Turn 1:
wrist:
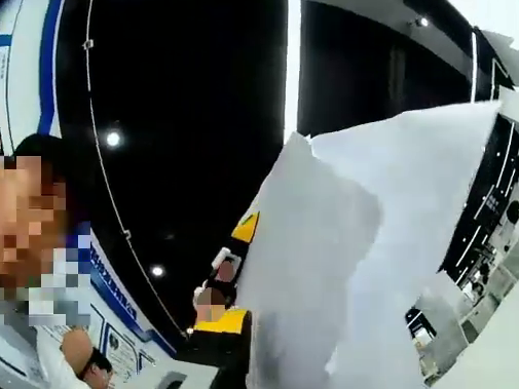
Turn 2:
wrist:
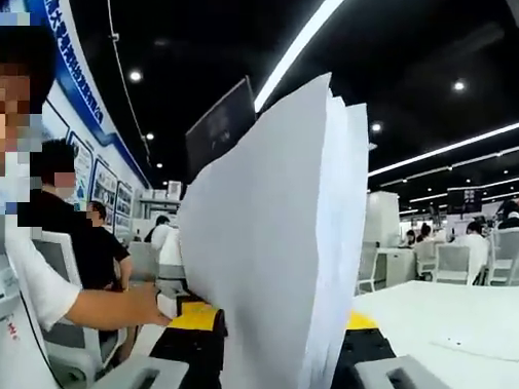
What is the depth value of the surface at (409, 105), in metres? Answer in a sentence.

In camera coordinates, the surface at (409, 105) has a depth of 2.47 m.

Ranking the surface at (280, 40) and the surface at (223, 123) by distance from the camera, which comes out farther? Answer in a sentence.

Of the surface at (280, 40) and the surface at (223, 123), the one sitting further away is the surface at (280, 40).

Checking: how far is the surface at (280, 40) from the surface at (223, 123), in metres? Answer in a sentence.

The estimated distance from the surface at (223, 123) to the surface at (280, 40) is 1.72 m.

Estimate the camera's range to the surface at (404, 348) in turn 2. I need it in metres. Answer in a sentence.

In camera coordinates, the surface at (404, 348) in turn 2 has a depth of 0.27 m.

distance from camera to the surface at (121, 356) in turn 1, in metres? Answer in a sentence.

From the lens, the surface at (121, 356) in turn 1 is about 1.39 m away.

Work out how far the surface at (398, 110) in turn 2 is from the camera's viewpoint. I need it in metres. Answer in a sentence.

The estimated depth of the surface at (398, 110) in turn 2 from the camera is 2.65 m.

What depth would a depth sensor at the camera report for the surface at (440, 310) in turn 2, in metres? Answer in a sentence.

Looking through the camera, the surface at (440, 310) in turn 2 is about 0.40 m away.

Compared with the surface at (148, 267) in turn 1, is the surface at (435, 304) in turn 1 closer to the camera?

no

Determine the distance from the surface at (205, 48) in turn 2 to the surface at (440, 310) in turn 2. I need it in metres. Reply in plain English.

Straight-line distance, the surface at (205, 48) in turn 2 to the surface at (440, 310) in turn 2: 2.83 m.

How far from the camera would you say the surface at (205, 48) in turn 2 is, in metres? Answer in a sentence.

From the lens, the surface at (205, 48) in turn 2 is about 2.01 m away.

